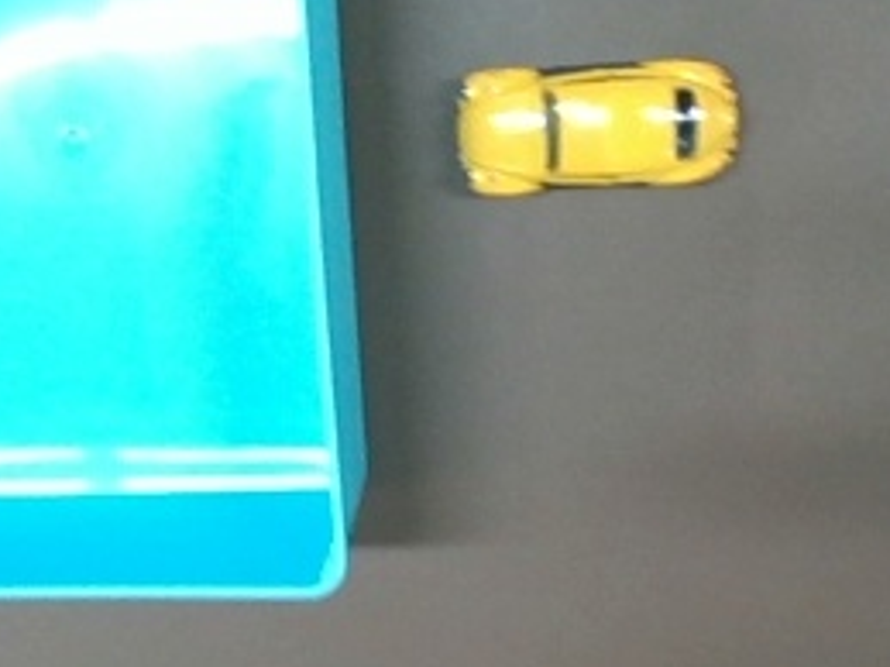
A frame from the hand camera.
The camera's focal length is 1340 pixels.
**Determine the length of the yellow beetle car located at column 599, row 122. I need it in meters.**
Probably 0.103 m.

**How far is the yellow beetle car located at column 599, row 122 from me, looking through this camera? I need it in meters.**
Approximately 0.486 m.

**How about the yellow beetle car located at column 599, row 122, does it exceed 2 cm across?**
Yep.

